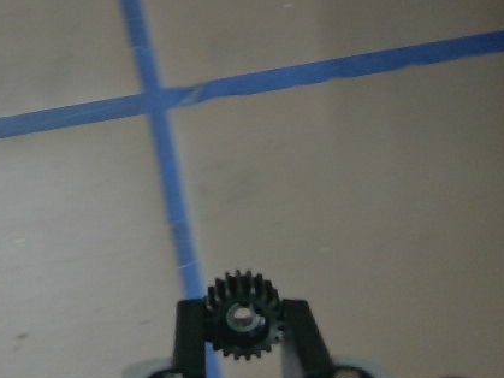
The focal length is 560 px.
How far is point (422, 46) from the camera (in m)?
0.260
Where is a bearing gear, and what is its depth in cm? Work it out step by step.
Location: (244, 323)
Edge pixels: (242, 274), (246, 357)
Apparent size = √((246 - 242)² + (357 - 274)²) = 83 px
Physical size ≈ 2.0 cm
Distance from the camera = focal length × physical size / apparent size = 560 × 2.0 / 83 = 13.5 cm
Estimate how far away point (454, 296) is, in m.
0.283
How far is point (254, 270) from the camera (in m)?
0.282
